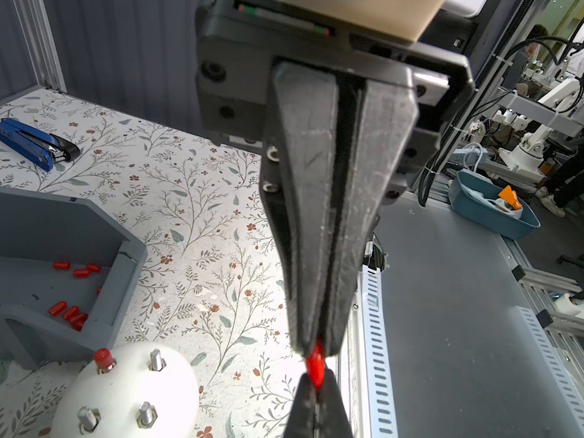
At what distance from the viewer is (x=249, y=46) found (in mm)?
91

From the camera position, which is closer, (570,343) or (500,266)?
(570,343)

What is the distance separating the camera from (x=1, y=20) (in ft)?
2.149

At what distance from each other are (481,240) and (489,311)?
239 millimetres

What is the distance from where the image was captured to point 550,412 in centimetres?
44.6

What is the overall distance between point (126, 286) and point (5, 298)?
0.494 ft

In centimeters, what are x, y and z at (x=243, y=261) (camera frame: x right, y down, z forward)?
(-8.5, 7.1, 52.2)

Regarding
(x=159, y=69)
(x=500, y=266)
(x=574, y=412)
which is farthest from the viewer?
(x=159, y=69)

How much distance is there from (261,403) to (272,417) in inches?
0.82

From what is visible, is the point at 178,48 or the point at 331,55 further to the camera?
the point at 178,48

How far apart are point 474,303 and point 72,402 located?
0.653 metres

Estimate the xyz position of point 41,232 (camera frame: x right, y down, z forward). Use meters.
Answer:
(-0.329, 0.017, 0.405)

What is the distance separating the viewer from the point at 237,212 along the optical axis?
605mm

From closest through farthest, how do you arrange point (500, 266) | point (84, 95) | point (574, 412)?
point (574, 412), point (500, 266), point (84, 95)

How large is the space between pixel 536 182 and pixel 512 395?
0.981 metres

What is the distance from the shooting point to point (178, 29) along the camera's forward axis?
0.684m

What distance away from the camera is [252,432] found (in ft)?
1.139

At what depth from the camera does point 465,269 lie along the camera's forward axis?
0.645 m

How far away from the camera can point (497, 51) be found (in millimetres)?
599

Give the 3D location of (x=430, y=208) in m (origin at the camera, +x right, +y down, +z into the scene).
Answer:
(0.394, -0.028, 0.795)

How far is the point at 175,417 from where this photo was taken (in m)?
0.262

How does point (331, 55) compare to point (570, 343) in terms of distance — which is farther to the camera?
point (570, 343)

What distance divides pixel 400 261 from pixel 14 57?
0.961 m
